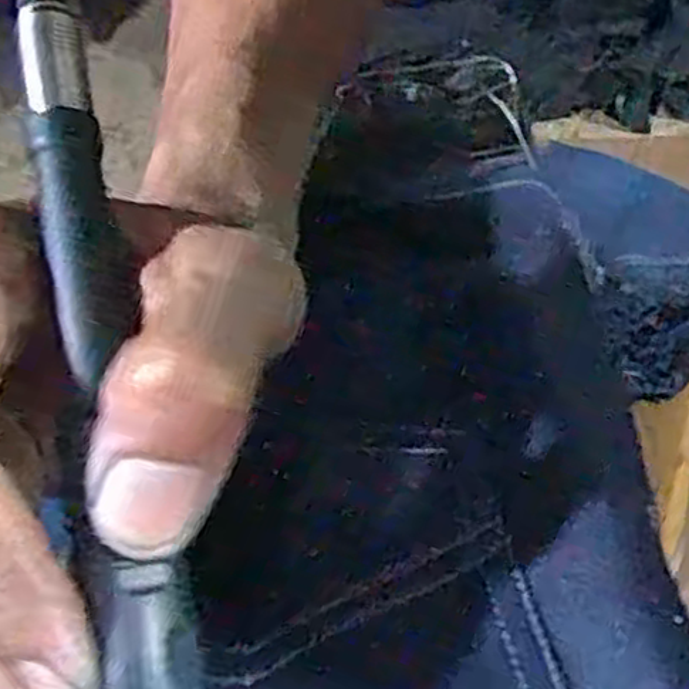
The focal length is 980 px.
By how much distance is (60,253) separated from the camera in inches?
7.56

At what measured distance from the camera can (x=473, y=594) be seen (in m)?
0.21

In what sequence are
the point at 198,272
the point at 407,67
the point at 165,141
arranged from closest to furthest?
the point at 198,272 < the point at 165,141 < the point at 407,67

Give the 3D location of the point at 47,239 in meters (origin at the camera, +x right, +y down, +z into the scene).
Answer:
(-0.055, -0.020, 0.193)

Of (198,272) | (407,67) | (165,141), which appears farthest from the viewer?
(407,67)

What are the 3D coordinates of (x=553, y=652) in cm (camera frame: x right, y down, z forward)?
(4.3, 6.3, 19.3)

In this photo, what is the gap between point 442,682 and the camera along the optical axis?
19.6cm

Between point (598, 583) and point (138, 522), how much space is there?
94 millimetres

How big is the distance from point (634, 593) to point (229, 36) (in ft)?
0.63

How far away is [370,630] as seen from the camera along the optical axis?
0.684 feet

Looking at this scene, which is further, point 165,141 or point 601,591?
point 165,141

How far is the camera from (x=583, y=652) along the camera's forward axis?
0.19m

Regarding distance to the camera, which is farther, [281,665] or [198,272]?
[281,665]

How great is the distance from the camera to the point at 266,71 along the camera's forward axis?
0.28 metres

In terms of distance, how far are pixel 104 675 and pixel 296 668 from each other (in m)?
0.05

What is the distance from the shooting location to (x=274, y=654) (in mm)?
209

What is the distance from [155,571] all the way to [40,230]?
69mm

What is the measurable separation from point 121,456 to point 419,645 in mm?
78

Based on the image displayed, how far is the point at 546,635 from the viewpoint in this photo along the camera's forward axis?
19.5cm

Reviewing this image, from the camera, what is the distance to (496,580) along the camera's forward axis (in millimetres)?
207

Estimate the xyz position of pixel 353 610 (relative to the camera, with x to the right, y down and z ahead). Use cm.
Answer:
(0.2, 5.8, 21.3)
